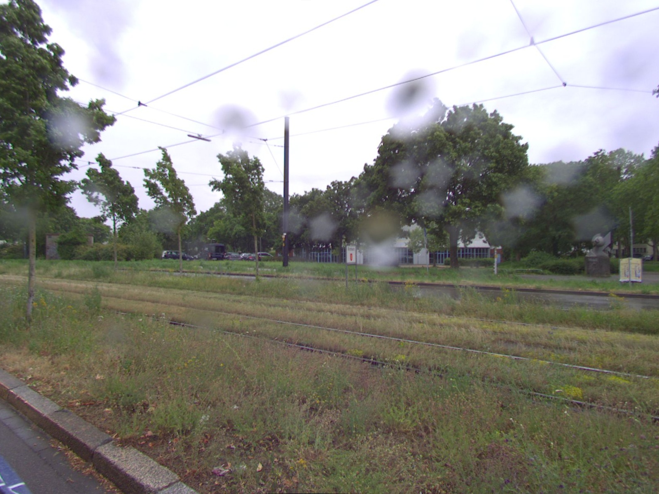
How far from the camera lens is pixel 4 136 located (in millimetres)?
6941

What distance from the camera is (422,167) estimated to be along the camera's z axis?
2917 cm

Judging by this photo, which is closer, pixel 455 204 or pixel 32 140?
pixel 32 140

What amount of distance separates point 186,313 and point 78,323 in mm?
2504

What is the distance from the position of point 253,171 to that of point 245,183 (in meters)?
0.76

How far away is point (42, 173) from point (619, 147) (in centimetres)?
8021

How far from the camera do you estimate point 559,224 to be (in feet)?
171

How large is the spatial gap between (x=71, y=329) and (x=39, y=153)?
3.17 m

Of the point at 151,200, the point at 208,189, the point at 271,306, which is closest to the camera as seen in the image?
the point at 271,306

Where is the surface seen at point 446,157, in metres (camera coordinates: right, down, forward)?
(7.54, -5.66, 27.08)

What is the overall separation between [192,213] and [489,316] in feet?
52.6

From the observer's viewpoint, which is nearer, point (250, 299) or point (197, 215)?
point (250, 299)

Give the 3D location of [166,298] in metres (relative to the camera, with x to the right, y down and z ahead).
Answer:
(-5.03, 1.53, 12.43)

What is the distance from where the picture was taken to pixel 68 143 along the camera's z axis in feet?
24.1

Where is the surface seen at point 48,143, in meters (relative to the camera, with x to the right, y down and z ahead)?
(-4.92, -1.75, 6.95)

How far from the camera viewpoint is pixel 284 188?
3077 centimetres

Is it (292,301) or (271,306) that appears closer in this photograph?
(271,306)

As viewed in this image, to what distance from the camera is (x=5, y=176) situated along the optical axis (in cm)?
718

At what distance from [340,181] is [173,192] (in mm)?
28624

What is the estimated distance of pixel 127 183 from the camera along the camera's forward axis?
24.8 metres

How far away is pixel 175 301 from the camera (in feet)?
38.6

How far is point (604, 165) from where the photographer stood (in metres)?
64.0

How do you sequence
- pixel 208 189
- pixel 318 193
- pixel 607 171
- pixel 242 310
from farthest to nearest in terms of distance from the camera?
1. pixel 607 171
2. pixel 318 193
3. pixel 208 189
4. pixel 242 310
